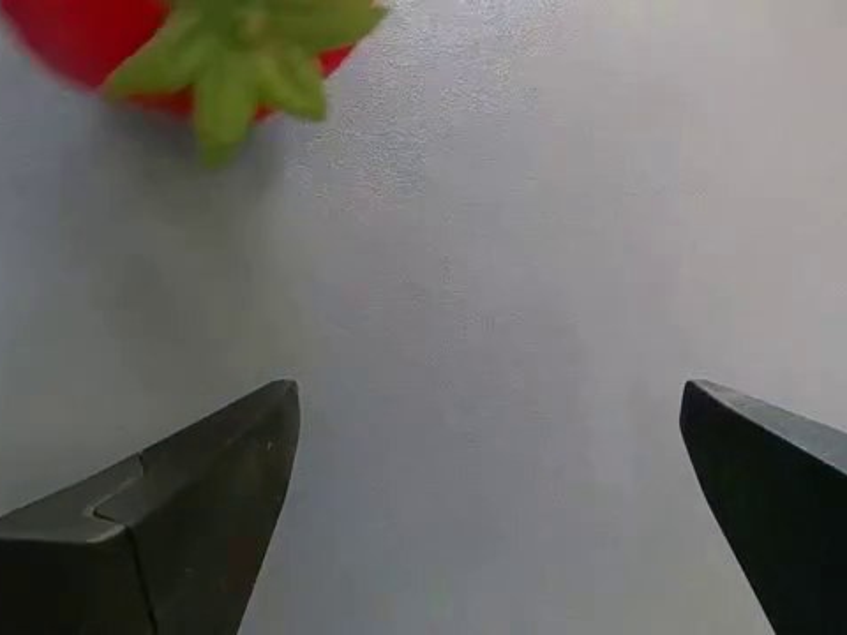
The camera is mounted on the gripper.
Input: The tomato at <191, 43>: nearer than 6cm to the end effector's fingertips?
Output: Nope.
